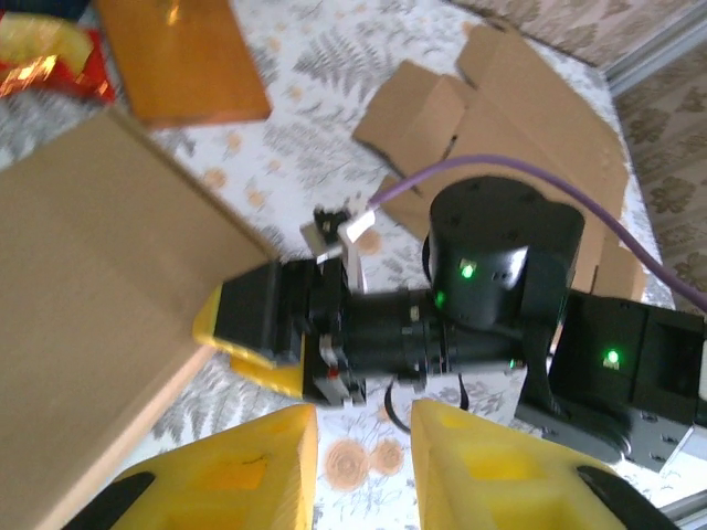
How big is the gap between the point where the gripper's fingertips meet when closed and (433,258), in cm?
13.0

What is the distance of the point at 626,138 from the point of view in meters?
0.817

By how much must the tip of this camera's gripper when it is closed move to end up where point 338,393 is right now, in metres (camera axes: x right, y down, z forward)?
(-0.014, 0.047, 0.180)

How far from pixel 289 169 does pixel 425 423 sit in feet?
1.184

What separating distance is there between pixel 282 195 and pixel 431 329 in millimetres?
211

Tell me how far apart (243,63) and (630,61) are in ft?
2.448

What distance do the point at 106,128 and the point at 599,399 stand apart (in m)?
0.338

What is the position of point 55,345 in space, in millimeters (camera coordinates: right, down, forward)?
(-164, 43, 232)

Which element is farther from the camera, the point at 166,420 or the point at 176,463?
the point at 166,420

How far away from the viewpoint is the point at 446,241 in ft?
0.646

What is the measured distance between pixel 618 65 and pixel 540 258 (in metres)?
0.831

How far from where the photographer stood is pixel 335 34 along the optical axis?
494mm

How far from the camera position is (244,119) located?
39.8 cm

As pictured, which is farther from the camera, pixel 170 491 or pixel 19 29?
pixel 19 29

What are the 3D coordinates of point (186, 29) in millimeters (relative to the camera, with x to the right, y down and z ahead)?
(-153, -211, 381)

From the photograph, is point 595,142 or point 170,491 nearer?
point 170,491

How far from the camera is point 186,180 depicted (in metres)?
0.302

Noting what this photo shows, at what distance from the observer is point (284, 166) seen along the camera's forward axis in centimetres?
40.9

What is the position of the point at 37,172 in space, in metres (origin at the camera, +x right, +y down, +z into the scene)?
(-0.193, -0.056, 0.256)

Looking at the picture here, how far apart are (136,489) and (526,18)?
81.6 cm

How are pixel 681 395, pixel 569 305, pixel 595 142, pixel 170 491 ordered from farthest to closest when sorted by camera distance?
pixel 595 142 → pixel 569 305 → pixel 681 395 → pixel 170 491

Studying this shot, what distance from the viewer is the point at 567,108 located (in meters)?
0.685

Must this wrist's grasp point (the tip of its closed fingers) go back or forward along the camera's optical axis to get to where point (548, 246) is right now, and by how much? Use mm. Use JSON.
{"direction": "forward", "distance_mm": 91}

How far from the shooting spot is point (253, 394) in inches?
13.17

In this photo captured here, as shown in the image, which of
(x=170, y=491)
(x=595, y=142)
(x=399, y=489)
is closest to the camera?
(x=170, y=491)

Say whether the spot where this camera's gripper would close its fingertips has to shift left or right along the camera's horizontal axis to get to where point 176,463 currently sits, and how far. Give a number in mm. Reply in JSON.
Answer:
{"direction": "left", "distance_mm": 30}

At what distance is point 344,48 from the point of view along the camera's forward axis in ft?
1.620
